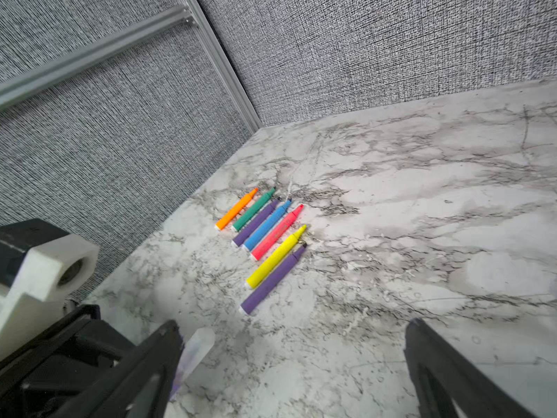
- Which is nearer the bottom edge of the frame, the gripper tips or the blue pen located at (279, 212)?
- the gripper tips
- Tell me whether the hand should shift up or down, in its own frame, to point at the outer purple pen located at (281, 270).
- down
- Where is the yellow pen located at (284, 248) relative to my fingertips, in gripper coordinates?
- left: 1.9 cm, down: 12.6 cm, forward: 22.3 cm
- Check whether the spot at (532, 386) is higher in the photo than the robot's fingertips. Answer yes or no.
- no
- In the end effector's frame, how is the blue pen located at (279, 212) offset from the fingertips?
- left: 3.2 cm, down: 11.5 cm, forward: 30.8 cm
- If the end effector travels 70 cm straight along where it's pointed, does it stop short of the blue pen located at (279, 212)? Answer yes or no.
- no
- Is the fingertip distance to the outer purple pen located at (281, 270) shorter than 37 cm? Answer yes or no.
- yes
